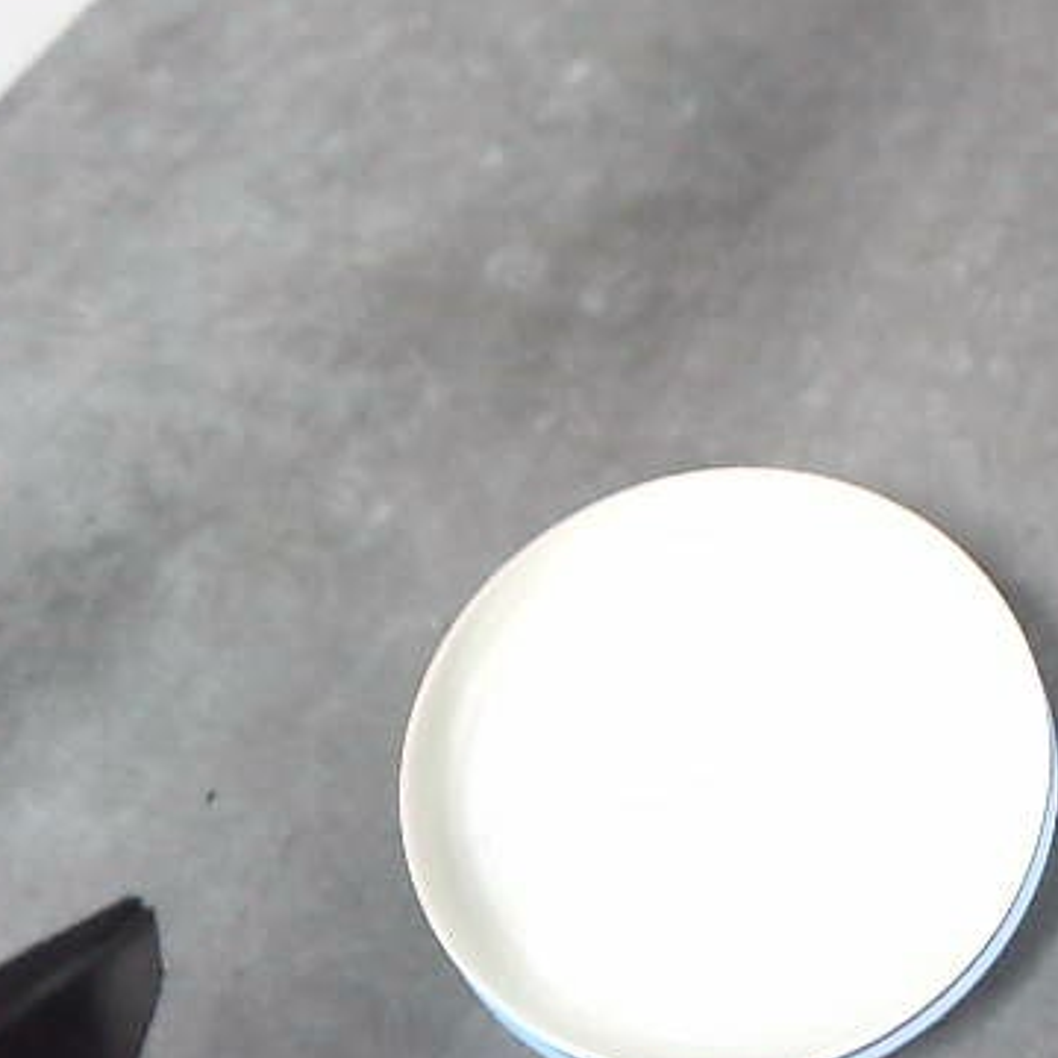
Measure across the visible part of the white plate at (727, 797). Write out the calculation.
Physical size ≈ 20.2 cm
Edge pixels: (436, 930), (1020, 638)
Apparent size = √((1020 - 436)² + (930 - 638)²) = 653 px
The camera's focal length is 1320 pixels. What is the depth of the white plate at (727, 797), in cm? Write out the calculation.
Distance from the camera = focal length · physical size / apparent size = 1320 · 20.2 / 653 = 40.8 cm
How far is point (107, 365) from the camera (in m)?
0.668
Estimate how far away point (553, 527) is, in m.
0.523
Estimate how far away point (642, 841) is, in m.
0.429
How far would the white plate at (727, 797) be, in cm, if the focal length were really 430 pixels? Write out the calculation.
Distance from the camera = focal length · physical size / apparent size = 430 · 20.2 / 653 = 13.3 cm
